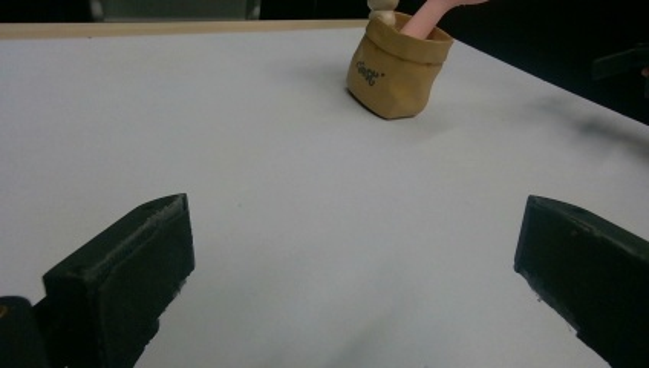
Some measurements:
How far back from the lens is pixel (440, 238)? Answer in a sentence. The distance between the lens and pixel (440, 238) is 0.214 meters.
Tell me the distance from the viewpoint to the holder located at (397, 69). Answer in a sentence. The holder located at (397, 69) has a depth from the camera of 0.285 meters.
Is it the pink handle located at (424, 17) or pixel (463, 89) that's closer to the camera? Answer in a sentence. Of the pink handle located at (424, 17) and pixel (463, 89), the camera is closer to the pink handle located at (424, 17).
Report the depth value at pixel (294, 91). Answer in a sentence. The camera sees pixel (294, 91) at a depth of 0.318 meters.
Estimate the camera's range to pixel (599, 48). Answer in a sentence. Measured from the camera, pixel (599, 48) is 0.545 meters away.
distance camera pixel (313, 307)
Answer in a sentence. From the look of it, pixel (313, 307) is 0.158 meters from the camera.
